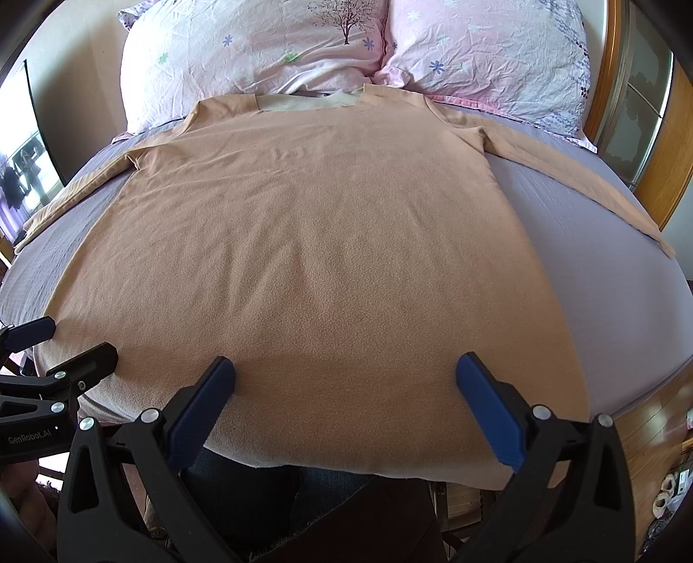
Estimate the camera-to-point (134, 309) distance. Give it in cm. 13.6 centimetres
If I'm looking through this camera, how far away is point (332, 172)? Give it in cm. 21.5 centimetres
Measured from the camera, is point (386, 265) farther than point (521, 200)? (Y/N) N
